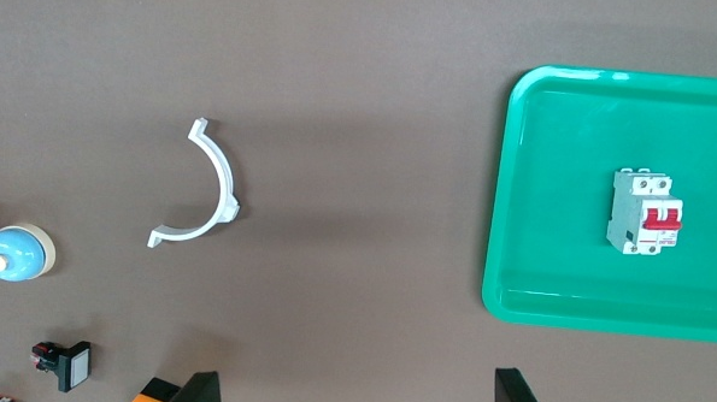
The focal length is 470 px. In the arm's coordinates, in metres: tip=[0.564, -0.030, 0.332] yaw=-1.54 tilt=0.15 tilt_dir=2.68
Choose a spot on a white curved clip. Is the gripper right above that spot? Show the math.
White curved clip: pixel (225, 212)
Where the gripper would land: (397, 186)
Gap right in the picture ≈ -0.179 m
Gap up in the picture ≈ -0.023 m
Picture right, in the arm's axes = (cos(yaw), sin(yaw)) = (cos(-1.54), sin(-1.54)) = (0.031, -1.000)
Picture up, in the arm's axes = (-sin(yaw), cos(yaw)) = (1.000, 0.031)
Move = gap right × picture right + gap up × picture up = -0.179 × (0.031, -1.000) + (-0.023) × (1.000, 0.031) = (-0.029, 0.178) m
New position = tip + move = (0.564, -0.030) + (-0.029, 0.178) = (0.535, 0.148) m
Length of the move = √((-0.029)² + 0.178²) = 0.180 m
Lined up (within 0.02 m)? 0.180 ≥ 0.02, so no
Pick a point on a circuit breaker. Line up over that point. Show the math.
Circuit breaker: pixel (646, 216)
Where the gripper would land: (397, 186)
Gap right in the picture ≈ 0.227 m
Gap up in the picture ≈ -0.014 m
Picture right, in the arm's axes = (cos(yaw), sin(yaw)) = (cos(-1.54), sin(-1.54)) = (0.031, -1.000)
Picture up, in the arm's axes = (-sin(yaw), cos(yaw)) = (1.000, 0.031)
Move = gap right × picture right + gap up × picture up = 0.227 × (0.031, -1.000) + (-0.014) × (1.000, 0.031) = (-0.007, -0.227) m
New position = tip + move = (0.564, -0.030) + (-0.007, -0.227) = (0.557, -0.257) m
Length of the move = √((-0.007)² + (-0.227)²) = 0.227 m
Lined up before moving (within 0.02 m)? 0.227 ≥ 0.02, so no
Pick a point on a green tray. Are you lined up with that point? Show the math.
Green tray: pixel (580, 123)
Where the gripper would land: (397, 186)
Gap right in the picture ≈ 0.182 m
Gap up in the picture ≈ 0.064 m
Picture right, in the arm's axes = (cos(yaw), sin(yaw)) = (cos(-1.54), sin(-1.54)) = (0.031, -1.000)
Picture up, in the arm's axes = (-sin(yaw), cos(yaw)) = (1.000, 0.031)
Move = gap right × picture right + gap up × picture up = 0.182 × (0.031, -1.000) + 0.064 × (1.000, 0.031) = (0.070, -0.180) m
New position = tip + move = (0.564, -0.030) + (0.070, -0.180) = (0.634, -0.210) m
Length of the move = √(0.070² + (-0.180)²) = 0.193 m
Lined up (within 0.02 m)? 0.193 ≥ 0.02, so no
